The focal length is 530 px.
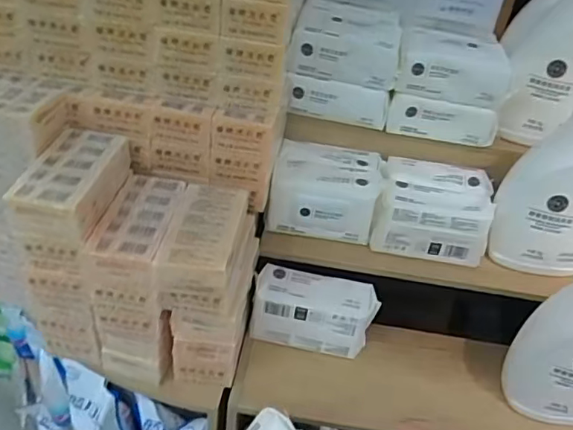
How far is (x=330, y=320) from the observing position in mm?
826

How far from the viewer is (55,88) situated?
76.8cm

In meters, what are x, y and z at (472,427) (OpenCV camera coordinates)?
(0.286, 0.325, 0.806)

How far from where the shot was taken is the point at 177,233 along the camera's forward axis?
69.1 centimetres

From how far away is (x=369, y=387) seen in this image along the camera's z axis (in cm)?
83.5

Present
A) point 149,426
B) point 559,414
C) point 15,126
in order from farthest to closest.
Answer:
point 149,426 > point 559,414 > point 15,126

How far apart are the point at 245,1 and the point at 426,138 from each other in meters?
0.42

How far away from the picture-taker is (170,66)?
2.444 feet

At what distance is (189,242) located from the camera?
68.2 centimetres

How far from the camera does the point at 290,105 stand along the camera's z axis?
921mm

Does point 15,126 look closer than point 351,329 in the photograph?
Yes

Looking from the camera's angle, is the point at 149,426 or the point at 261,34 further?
the point at 149,426

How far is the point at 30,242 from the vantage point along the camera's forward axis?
0.68 meters

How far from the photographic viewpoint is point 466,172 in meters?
0.93

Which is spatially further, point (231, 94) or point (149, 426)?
point (149, 426)

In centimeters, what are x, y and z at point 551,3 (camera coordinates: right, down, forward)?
(49.2, -39.2, 92.9)

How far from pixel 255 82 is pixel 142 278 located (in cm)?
30.2

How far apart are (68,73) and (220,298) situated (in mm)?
393

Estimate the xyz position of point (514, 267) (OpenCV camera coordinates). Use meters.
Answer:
(0.394, 0.091, 0.891)

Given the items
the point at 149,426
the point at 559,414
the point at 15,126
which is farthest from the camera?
the point at 149,426

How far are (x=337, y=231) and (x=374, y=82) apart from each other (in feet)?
0.86

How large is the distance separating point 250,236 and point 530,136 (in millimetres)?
557

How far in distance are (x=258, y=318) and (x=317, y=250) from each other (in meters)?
0.14
